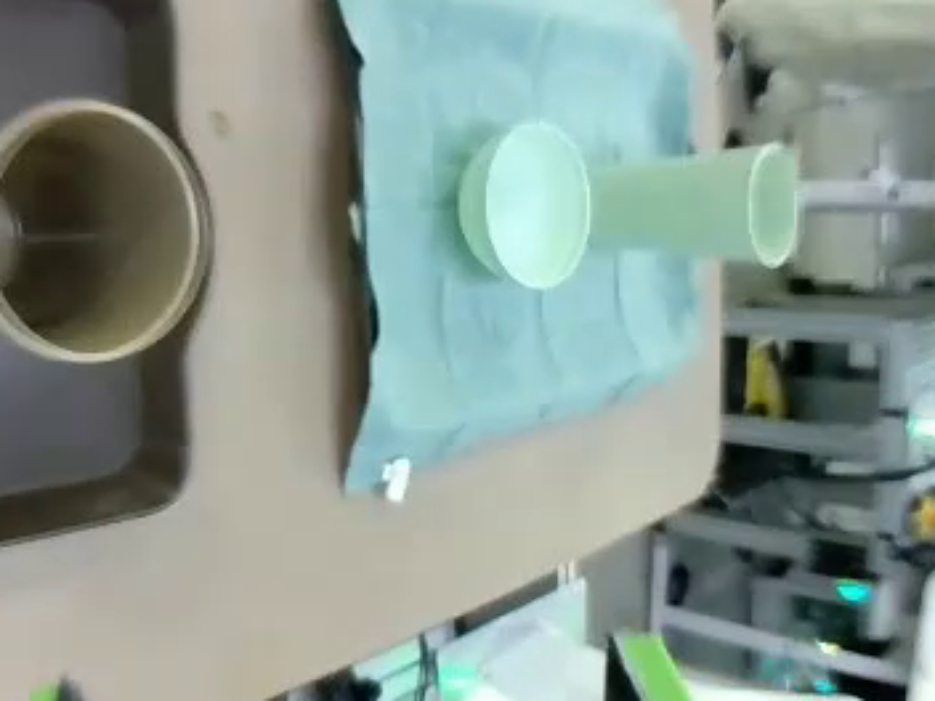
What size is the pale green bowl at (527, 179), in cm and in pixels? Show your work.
Physical size ≈ 11.0 cm
Edge pixels: (525, 123), (525, 285)
Size in pixels = 285 − 123 = 162 px
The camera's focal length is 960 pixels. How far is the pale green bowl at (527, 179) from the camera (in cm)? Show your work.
Depth = focal length × physical size / size in pixels = 960 × 11.0 / 162 = 65.2 cm
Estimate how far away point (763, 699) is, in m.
0.82
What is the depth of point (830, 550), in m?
2.12
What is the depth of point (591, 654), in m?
0.92
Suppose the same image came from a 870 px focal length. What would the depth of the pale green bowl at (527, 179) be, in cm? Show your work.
Depth = focal length × physical size / size in pixels = 870 × 11.0 / 162 = 59.1 cm
